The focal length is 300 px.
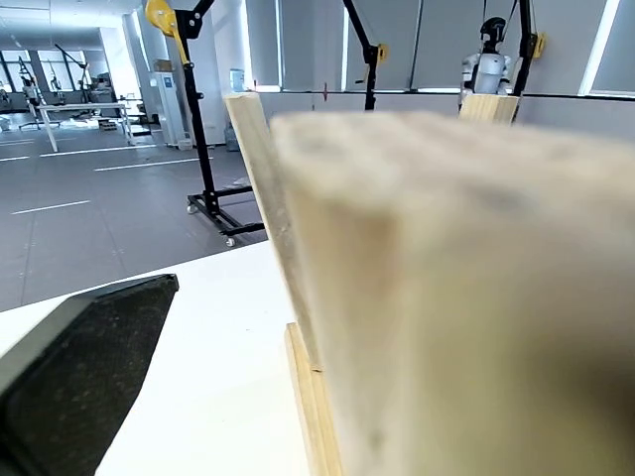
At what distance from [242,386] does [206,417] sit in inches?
1.51

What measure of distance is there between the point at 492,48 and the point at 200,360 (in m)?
2.259

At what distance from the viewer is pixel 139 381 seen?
7.5cm

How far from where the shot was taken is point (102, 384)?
62 mm

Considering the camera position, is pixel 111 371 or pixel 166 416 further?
pixel 166 416

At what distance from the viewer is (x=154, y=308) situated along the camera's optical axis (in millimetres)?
83

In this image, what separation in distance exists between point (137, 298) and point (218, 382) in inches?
9.34

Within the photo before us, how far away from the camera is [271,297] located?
39.4 centimetres

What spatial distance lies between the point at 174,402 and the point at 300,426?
114 mm

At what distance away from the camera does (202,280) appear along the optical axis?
1.405 feet

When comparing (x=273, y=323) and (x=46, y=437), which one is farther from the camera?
(x=273, y=323)

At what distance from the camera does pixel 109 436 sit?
62 millimetres

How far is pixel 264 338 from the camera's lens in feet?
1.085

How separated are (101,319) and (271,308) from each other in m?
0.317

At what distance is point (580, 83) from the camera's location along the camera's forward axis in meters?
1.992

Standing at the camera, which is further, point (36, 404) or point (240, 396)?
point (240, 396)

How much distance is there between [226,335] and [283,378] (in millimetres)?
88

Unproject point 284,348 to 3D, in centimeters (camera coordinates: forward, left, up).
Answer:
(31.9, 3.5, -9.4)

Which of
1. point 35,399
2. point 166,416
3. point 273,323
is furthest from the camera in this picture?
point 273,323

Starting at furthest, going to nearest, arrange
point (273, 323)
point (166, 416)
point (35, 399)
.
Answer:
point (273, 323) → point (166, 416) → point (35, 399)

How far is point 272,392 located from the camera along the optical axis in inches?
10.77

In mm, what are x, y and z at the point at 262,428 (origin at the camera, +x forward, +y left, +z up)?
(244, 44, -136)

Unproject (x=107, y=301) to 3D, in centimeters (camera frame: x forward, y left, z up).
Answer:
(6.5, 4.5, -0.9)
